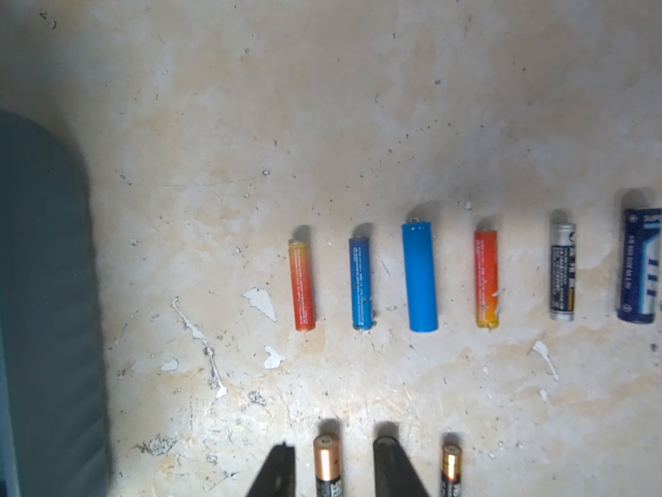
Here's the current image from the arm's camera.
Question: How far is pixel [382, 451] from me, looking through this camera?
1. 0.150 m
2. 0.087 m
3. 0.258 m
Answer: 2

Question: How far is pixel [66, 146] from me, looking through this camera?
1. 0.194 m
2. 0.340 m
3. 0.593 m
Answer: 1

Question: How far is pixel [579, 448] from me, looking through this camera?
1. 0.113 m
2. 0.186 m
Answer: 2

